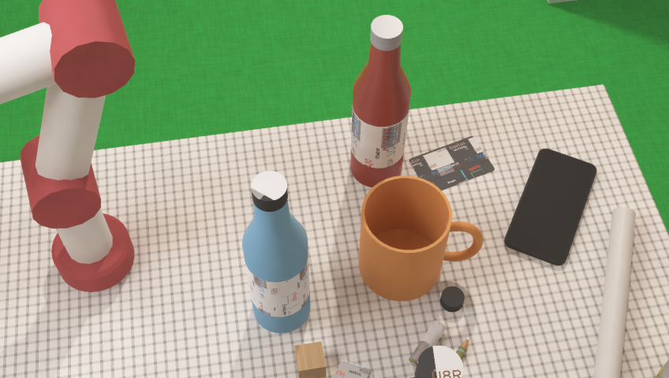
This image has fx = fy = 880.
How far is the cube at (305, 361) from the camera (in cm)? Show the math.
Real size ≈ 2.8 cm
Endpoints: (296, 363), (324, 358)
Size in pixels = √((324 - 296)² + (363 - 358)²) = 28 px
Depth = focal length × real size / size in pixels = 880 × 2.8 / 28 = 88.0 cm
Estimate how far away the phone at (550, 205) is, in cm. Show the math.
Real size ≈ 6.8 cm
Endpoints: (521, 195), (580, 217)
Size in pixels = √((580 - 521)² + (217 - 195)²) = 63 px
Depth = focal length × real size / size in pixels = 880 × 6.8 / 63 = 95.0 cm
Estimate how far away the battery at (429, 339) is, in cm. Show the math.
Real size ≈ 5.2 cm
Endpoints: (413, 364), (440, 323)
Size in pixels = √((440 - 413)² + (364 - 323)²) = 49 px
Depth = focal length × real size / size in pixels = 880 × 5.2 / 49 = 93.4 cm
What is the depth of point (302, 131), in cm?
104.5
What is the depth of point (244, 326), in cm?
90.7
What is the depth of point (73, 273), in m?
0.901
